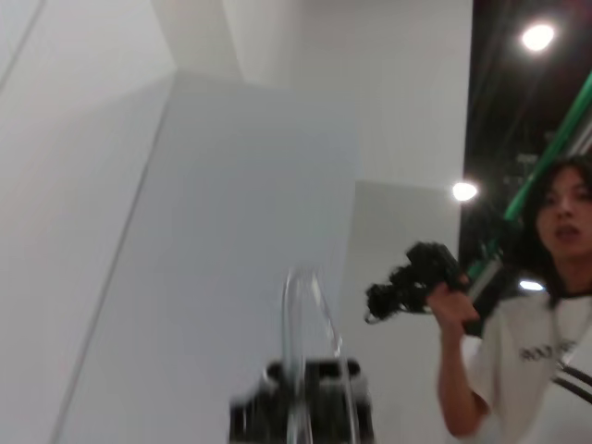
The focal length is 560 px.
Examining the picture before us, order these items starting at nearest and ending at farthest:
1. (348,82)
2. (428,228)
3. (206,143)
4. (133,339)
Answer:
(133,339)
(206,143)
(428,228)
(348,82)

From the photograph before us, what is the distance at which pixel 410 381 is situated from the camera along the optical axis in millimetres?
1811

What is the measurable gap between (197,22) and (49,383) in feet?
2.81

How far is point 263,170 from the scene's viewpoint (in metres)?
1.06

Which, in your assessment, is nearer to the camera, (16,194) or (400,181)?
(16,194)

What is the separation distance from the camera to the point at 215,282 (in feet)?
3.15

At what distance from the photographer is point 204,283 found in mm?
961

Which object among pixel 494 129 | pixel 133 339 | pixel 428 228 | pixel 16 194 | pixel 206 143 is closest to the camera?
pixel 16 194

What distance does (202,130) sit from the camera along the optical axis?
110.5cm

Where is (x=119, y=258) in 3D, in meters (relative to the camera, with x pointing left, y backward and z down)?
(0.294, -0.980, 0.059)

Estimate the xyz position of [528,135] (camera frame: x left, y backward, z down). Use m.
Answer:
(-2.003, -4.771, -0.750)

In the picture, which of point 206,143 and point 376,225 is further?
point 376,225

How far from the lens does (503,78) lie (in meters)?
4.37

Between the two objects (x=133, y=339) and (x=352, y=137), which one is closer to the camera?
(x=133, y=339)

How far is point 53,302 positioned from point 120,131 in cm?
30.9

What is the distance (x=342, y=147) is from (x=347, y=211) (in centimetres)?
14.0

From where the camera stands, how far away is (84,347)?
0.91m

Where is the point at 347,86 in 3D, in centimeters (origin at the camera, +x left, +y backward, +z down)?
(-25.7, -252.5, -61.9)

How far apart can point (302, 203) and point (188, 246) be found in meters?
0.22

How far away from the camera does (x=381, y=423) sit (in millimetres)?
1755

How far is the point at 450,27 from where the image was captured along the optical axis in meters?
2.63

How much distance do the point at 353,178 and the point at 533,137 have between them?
423.3 centimetres

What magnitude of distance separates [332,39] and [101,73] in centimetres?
197.2
